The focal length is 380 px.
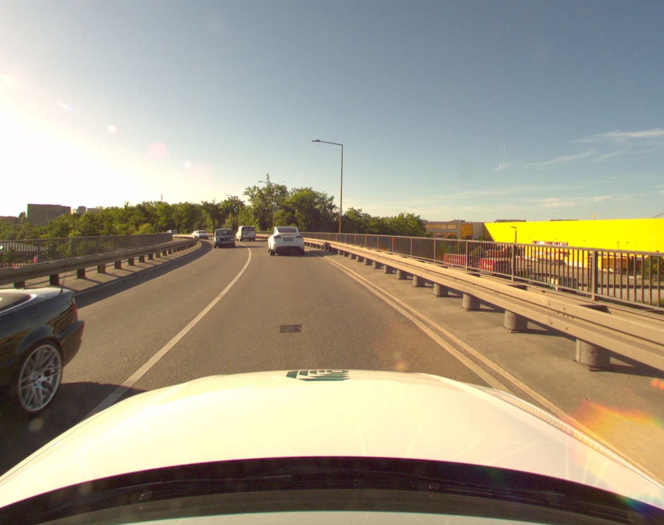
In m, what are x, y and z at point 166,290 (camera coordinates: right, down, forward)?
(-4.17, 0.70, 9.49)

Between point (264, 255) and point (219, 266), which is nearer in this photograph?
point (219, 266)

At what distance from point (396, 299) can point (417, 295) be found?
17.8 inches

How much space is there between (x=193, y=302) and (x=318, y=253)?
13.6m

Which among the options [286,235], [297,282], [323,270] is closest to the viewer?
[297,282]

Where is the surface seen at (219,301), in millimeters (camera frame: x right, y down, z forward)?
(-2377, 802, 8057)

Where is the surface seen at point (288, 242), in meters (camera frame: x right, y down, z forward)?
(-2.33, -1.09, 20.20)

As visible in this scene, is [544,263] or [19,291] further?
[544,263]

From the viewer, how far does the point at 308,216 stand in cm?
5948

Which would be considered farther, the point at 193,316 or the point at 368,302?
the point at 368,302

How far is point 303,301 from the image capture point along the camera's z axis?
789 cm

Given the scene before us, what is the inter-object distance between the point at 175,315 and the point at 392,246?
1467 centimetres

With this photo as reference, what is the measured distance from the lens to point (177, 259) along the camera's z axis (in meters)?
18.6

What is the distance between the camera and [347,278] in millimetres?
11304

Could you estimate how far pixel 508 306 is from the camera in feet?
16.1

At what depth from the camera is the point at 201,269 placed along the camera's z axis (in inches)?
570

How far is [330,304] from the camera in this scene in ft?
24.6

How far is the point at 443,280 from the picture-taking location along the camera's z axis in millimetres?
6985

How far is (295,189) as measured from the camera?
2771 inches

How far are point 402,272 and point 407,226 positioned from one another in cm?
6719

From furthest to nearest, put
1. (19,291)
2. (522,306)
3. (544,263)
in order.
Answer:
(544,263)
(522,306)
(19,291)

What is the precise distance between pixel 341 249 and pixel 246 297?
1164 cm

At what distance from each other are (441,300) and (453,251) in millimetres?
6467
